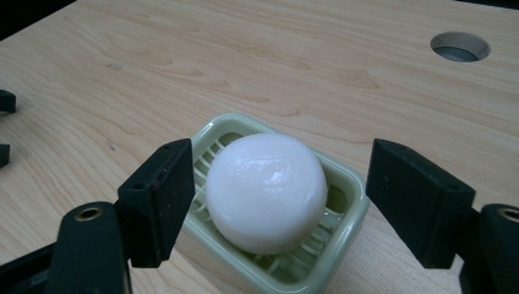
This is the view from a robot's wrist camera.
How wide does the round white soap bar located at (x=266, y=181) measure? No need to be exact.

about 6 centimeters

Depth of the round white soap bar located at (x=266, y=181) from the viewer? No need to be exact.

about 14 centimeters

